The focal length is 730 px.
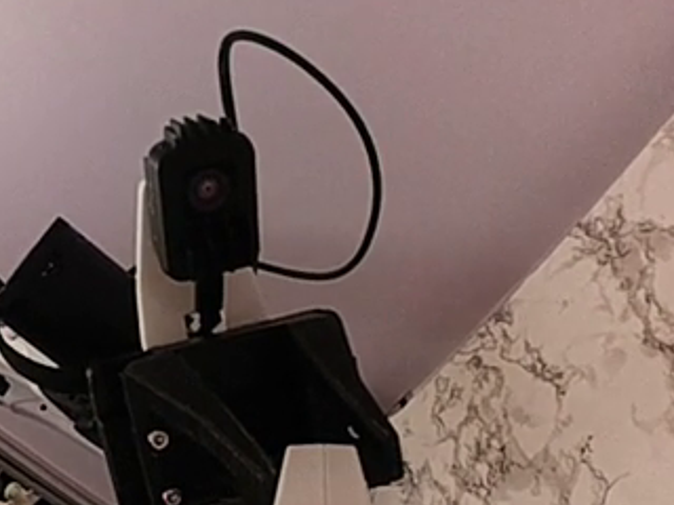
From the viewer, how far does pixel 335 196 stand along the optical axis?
2.477ft

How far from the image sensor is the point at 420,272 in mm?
786

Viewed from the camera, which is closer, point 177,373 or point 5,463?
point 177,373

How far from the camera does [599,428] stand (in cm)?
48.7

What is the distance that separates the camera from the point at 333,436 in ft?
0.823

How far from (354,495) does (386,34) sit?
25.39 inches

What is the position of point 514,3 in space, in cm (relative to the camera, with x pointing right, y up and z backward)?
(18.8, 26.2, -71.9)

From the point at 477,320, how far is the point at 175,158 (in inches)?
24.08

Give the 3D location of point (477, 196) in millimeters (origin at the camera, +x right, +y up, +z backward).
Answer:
(150, 60, -770)

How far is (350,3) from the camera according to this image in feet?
2.310

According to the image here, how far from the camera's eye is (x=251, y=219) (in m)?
0.263

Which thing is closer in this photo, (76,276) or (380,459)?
(380,459)

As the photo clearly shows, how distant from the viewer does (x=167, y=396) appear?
0.721 feet

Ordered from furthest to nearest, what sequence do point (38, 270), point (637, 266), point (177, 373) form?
point (637, 266) → point (38, 270) → point (177, 373)

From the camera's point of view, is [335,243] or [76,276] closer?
[76,276]

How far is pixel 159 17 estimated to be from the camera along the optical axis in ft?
2.260

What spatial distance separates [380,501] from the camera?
65.3 cm

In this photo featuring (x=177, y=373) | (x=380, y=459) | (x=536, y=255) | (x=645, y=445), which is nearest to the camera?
(x=380, y=459)

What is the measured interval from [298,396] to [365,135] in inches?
19.93

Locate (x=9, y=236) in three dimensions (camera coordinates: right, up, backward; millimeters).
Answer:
(-354, 18, -733)

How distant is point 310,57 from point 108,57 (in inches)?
8.09

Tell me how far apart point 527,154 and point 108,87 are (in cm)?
44.6

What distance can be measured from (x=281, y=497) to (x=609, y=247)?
1.842ft
